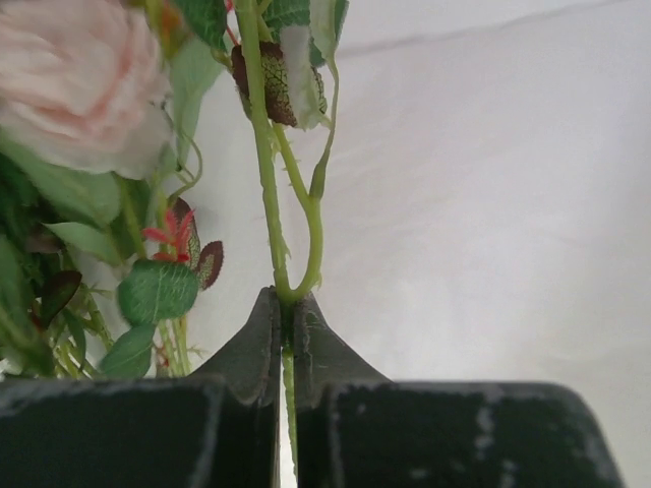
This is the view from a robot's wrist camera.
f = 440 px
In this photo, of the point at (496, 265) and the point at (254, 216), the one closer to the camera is the point at (254, 216).
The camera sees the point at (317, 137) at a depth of 26 centimeters.
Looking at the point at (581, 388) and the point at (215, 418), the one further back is the point at (581, 388).
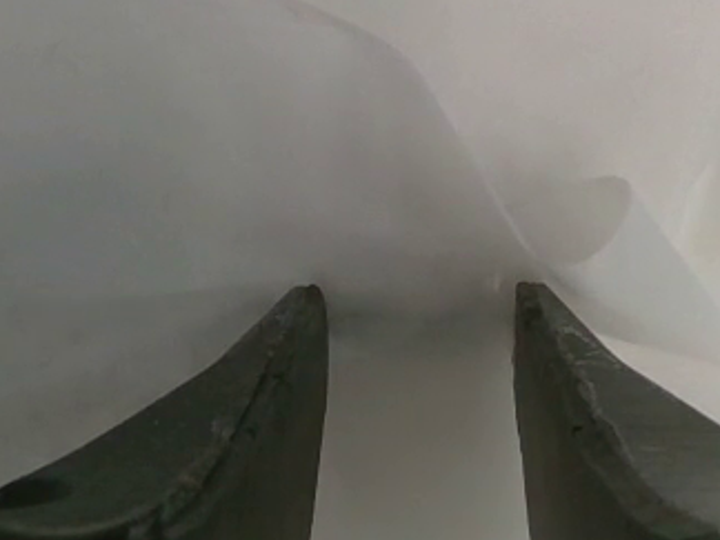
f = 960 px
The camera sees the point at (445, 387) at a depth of 16 centimeters.
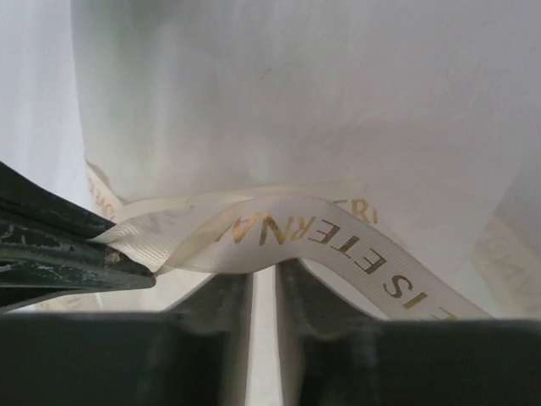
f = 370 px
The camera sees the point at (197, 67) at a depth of 18 centimeters.
